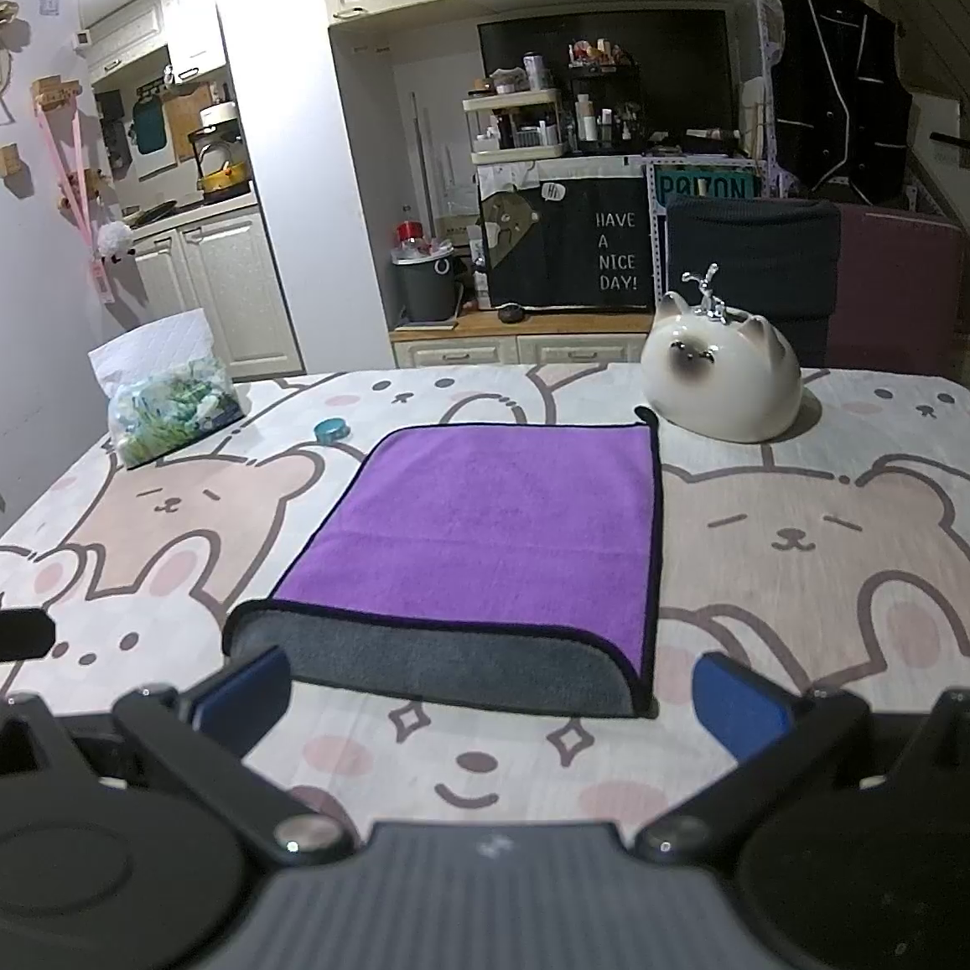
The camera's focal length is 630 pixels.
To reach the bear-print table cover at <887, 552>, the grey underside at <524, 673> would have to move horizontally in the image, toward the right.
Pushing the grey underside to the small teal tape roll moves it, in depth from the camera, farther
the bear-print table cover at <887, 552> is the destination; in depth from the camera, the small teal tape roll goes closer
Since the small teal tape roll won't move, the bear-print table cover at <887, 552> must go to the left in the image to meet it.
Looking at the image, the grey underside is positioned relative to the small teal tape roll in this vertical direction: down.
